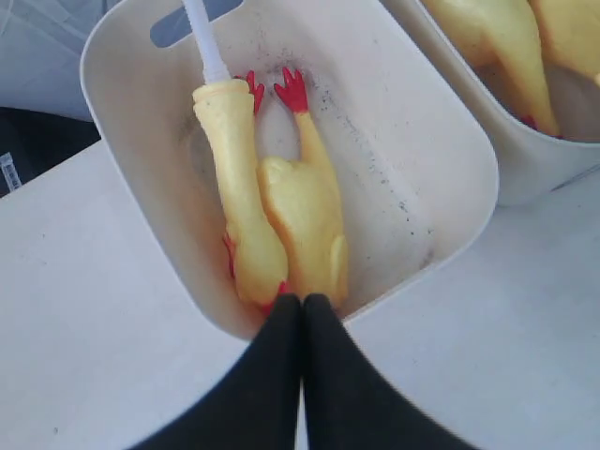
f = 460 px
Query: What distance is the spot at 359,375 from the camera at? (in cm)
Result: 7.9cm
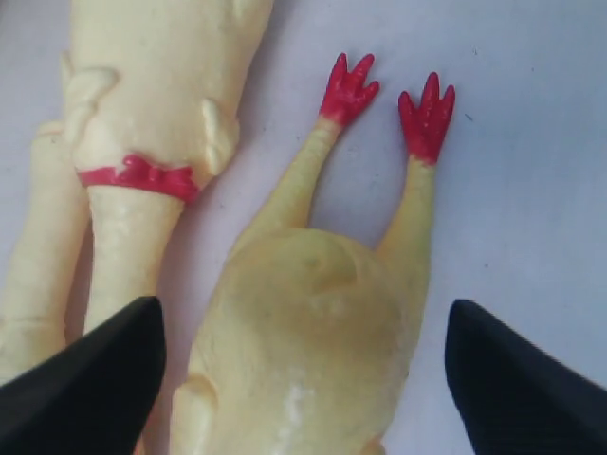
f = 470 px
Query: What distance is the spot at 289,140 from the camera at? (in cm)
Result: 24.7cm
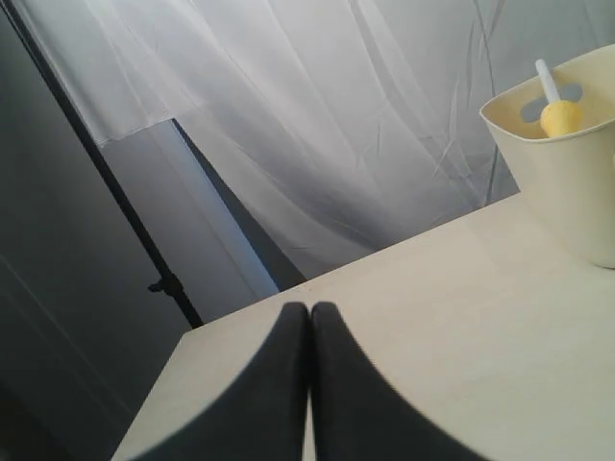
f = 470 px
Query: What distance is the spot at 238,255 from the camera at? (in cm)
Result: 111.1cm
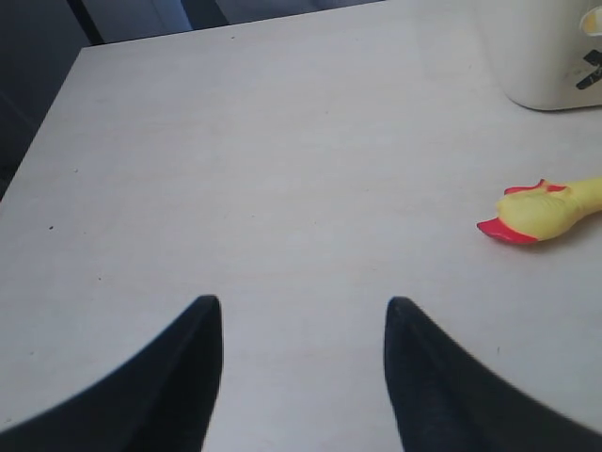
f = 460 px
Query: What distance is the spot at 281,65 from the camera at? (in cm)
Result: 60.0cm
